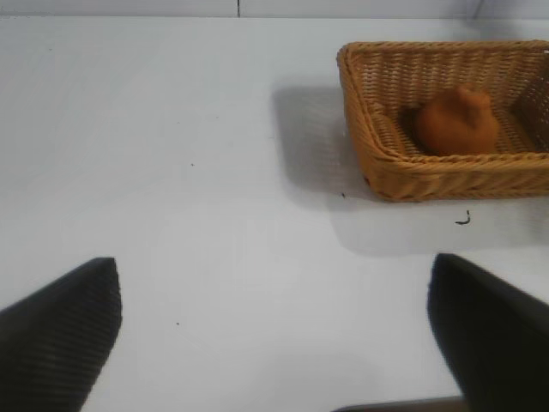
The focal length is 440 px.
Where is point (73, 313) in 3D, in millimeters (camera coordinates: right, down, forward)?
(-45, 26, 98)

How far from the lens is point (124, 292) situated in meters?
0.390

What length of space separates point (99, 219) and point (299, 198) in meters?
0.201

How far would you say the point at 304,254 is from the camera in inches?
16.83

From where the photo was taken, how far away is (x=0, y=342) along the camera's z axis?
7.6cm

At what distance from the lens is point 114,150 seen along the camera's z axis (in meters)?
0.493

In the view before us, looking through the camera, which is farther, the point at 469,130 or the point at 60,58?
the point at 60,58

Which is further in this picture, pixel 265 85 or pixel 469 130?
pixel 265 85

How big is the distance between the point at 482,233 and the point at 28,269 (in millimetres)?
437

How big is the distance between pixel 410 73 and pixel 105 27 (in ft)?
1.410

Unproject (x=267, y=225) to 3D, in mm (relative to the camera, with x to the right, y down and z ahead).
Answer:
(-13, 31, 445)

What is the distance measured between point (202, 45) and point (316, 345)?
1.456 ft

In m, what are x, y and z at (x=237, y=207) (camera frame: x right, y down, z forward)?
(-0.044, 0.013, 0.457)

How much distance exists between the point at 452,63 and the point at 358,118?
18.4 centimetres

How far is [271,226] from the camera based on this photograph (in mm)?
445

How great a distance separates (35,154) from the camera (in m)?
0.480

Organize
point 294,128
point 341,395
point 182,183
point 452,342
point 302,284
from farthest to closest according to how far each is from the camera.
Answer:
point 294,128 > point 182,183 > point 302,284 > point 341,395 > point 452,342

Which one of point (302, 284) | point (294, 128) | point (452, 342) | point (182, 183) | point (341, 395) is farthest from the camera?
point (294, 128)

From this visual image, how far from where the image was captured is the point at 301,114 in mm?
553

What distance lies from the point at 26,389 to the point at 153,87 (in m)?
0.526

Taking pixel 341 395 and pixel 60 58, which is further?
pixel 60 58

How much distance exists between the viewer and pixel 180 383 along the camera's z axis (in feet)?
1.140

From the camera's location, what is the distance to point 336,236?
0.443 m
